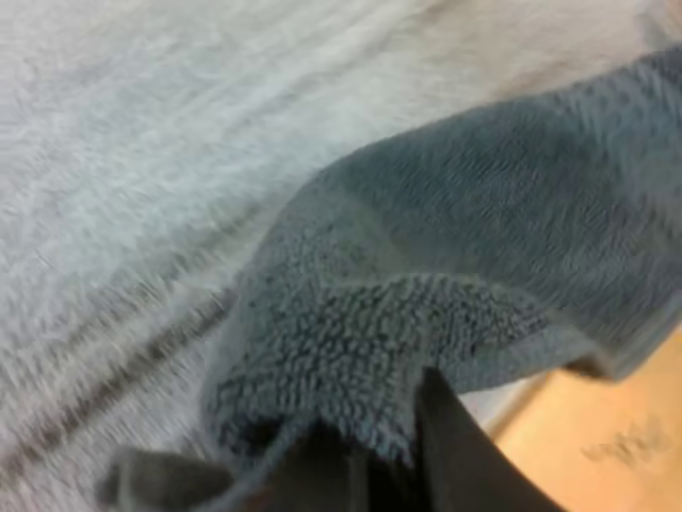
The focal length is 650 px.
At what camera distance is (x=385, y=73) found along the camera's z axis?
0.381 meters

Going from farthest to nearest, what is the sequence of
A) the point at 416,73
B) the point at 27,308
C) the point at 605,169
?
the point at 416,73
the point at 27,308
the point at 605,169

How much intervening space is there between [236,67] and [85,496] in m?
0.219

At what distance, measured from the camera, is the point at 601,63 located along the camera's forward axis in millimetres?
455

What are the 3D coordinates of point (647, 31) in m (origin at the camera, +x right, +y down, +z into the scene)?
(0.216, -0.174, 0.481)

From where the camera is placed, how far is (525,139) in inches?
7.35

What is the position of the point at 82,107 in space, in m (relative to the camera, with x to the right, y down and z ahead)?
(-0.127, -0.075, 0.307)

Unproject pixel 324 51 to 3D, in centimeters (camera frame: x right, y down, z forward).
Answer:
(-1.6, -12.2, 36.8)

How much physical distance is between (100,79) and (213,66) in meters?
0.057

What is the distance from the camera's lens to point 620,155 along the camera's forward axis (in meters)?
0.184

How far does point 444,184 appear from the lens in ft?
0.606

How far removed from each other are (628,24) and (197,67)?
1.047 feet

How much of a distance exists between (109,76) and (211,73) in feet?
0.165

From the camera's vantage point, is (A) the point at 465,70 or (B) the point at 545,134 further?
(A) the point at 465,70

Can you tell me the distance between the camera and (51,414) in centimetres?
27.4

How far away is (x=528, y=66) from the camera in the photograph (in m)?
0.427

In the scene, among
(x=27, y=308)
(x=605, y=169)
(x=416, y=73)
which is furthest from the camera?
(x=416, y=73)

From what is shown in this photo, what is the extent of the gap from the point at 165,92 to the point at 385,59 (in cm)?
13.1

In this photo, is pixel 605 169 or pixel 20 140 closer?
pixel 605 169

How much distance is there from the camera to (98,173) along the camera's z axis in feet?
0.996

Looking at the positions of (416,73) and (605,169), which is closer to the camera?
(605,169)

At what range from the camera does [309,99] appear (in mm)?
357

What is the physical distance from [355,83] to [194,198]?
0.389 ft
